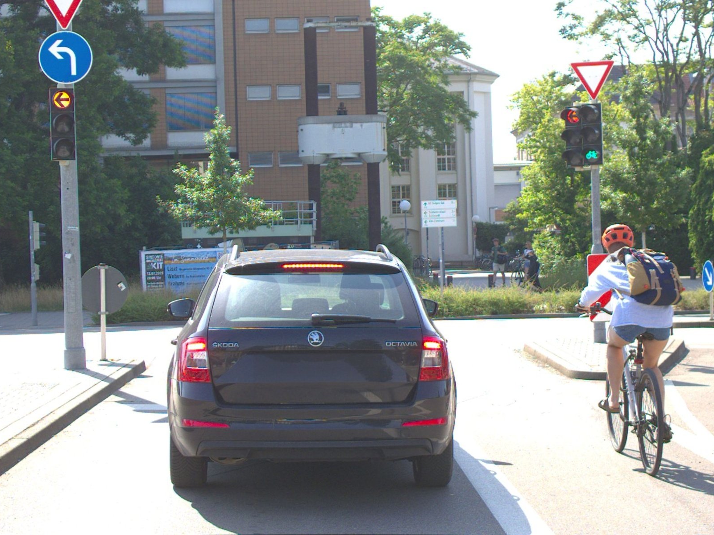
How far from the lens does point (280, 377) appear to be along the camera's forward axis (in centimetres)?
847

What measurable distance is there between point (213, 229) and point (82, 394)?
41.4 meters

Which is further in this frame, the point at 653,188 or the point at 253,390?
the point at 653,188

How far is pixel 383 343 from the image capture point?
851 cm

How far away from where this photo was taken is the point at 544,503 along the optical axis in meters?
8.88

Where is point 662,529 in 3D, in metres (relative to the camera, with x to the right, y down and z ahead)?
(1.63, 1.39, 8.21)

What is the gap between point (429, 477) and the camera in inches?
365

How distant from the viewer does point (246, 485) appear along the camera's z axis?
8876 millimetres

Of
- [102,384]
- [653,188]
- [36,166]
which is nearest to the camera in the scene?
[102,384]

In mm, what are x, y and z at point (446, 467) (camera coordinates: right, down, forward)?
(529, 1183, 9118)

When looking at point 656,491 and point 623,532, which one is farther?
point 656,491

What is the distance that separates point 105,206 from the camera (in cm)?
5651

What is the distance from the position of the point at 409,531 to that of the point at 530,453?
126 inches

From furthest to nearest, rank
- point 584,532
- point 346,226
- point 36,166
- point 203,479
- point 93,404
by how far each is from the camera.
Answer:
1. point 346,226
2. point 36,166
3. point 93,404
4. point 203,479
5. point 584,532

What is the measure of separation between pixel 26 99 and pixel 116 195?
9.37m

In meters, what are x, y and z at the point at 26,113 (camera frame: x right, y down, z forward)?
(-12.21, -5.68, 56.36)

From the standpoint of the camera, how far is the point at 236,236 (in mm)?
45142

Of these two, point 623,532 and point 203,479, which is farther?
point 203,479

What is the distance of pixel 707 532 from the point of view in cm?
816

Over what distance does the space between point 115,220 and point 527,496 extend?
49821mm

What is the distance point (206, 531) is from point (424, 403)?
1.42m

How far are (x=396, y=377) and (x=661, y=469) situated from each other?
2334 mm

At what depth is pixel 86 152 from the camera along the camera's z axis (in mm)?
55361
